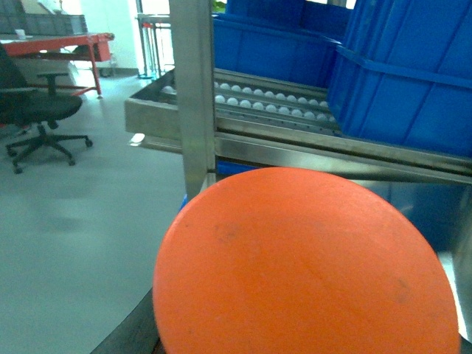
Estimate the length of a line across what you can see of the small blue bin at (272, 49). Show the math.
Real size ≈ 15.5 cm
Edge pixels: (268, 76), (276, 29)
Size in the image = sqrt((276 - 268)^2 + (76 - 29)^2) = 48 px
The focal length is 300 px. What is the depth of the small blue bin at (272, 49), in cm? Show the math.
Distance from the camera = focal length * real size / size in the image = 300 * 15.5 / 48 = 96.9 cm
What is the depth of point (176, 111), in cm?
60.1
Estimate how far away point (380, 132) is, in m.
0.660
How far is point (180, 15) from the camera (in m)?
0.463
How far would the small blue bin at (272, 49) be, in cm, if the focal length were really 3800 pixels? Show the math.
Distance from the camera = focal length * real size / size in the image = 3800 * 15.5 / 48 = 1227.1 cm
